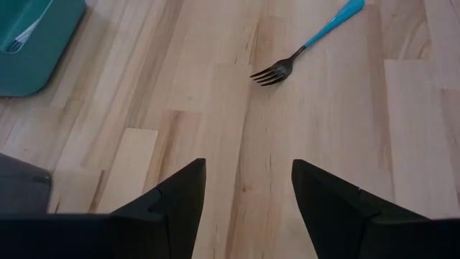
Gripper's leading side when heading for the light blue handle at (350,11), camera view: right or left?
Right
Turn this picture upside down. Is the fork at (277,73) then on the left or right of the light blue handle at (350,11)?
Right
